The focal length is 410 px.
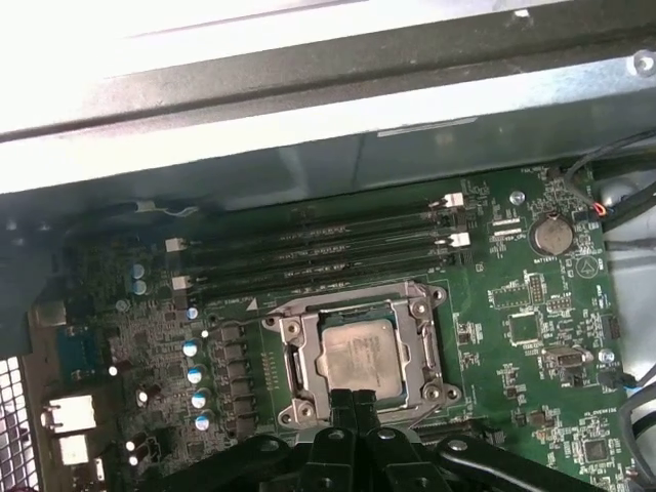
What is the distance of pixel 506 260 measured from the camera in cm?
22.5

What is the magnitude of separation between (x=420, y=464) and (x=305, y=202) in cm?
15.7

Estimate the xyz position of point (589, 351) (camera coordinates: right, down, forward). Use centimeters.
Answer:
(14.3, 5.5, 21.8)

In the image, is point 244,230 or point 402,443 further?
point 244,230

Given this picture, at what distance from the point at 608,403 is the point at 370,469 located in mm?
190

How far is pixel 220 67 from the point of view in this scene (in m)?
0.077

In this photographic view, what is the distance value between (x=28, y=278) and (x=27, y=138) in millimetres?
121

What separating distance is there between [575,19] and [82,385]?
0.253 m

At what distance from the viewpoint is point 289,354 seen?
22.2cm

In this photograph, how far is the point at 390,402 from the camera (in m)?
0.222

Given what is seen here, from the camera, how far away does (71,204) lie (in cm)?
15.5

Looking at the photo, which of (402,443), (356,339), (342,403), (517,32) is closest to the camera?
(517,32)

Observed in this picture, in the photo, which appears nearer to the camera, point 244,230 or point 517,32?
point 517,32

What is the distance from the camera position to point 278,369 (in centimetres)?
22.8

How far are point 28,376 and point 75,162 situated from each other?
0.170 m

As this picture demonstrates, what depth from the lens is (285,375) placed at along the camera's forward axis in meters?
0.228

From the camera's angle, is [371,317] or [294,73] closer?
[294,73]

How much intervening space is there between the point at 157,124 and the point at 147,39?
0.220 metres

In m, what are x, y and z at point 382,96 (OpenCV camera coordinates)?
(0.011, -0.029, 0.078)

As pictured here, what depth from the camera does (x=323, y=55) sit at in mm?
77

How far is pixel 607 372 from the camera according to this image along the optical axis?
0.221 metres

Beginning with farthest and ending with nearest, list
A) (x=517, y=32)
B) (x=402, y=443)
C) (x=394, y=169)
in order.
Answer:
(x=394, y=169) > (x=402, y=443) > (x=517, y=32)

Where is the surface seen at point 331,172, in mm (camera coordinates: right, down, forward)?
(2, -32, 168)
